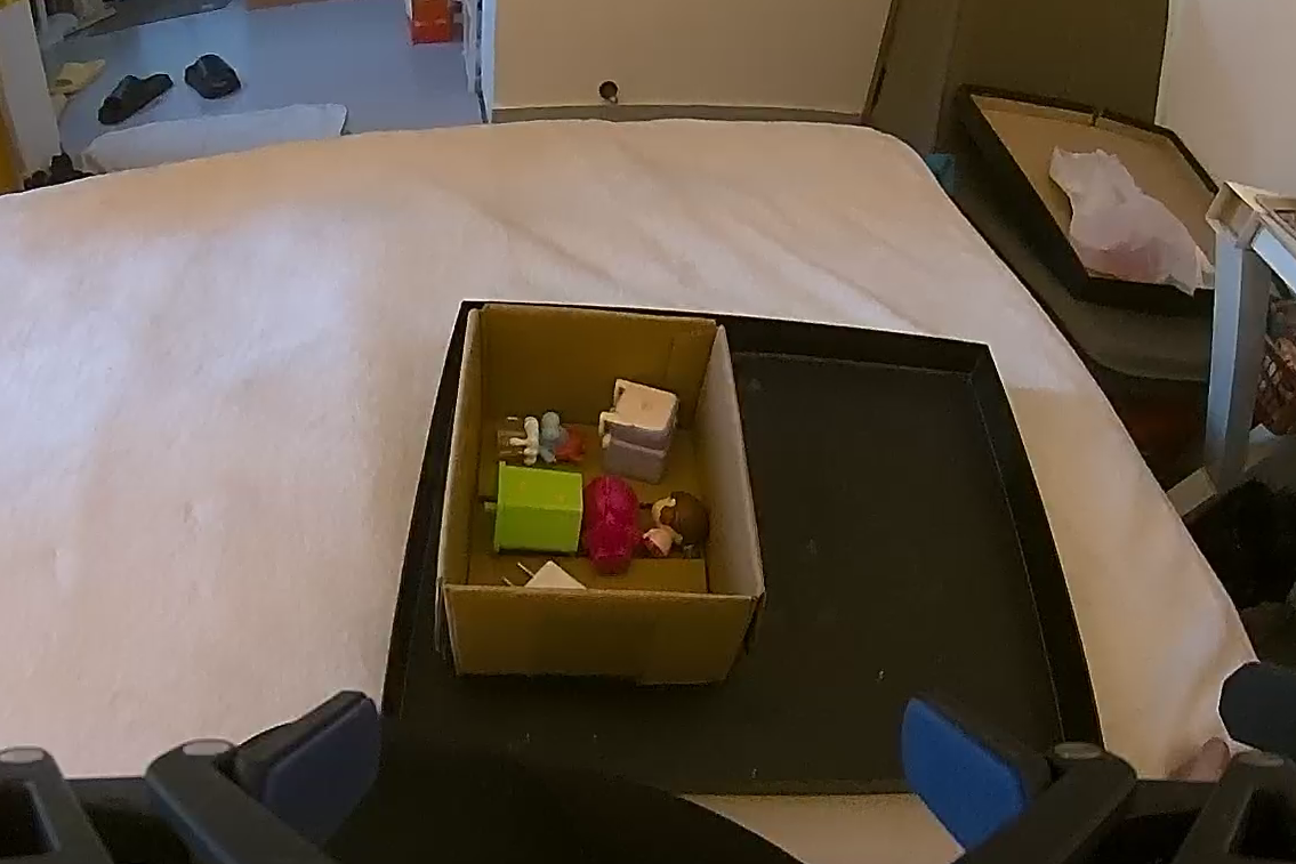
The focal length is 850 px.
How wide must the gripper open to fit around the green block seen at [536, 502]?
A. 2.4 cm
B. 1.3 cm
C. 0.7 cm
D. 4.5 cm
D
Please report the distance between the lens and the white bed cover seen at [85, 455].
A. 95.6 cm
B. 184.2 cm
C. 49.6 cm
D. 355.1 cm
C
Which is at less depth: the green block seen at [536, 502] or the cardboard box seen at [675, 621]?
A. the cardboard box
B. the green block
A
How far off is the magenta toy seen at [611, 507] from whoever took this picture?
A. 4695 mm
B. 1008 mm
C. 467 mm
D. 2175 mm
C
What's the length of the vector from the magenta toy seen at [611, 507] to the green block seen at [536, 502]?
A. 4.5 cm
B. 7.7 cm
A
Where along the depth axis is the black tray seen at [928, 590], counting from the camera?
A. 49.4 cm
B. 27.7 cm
A
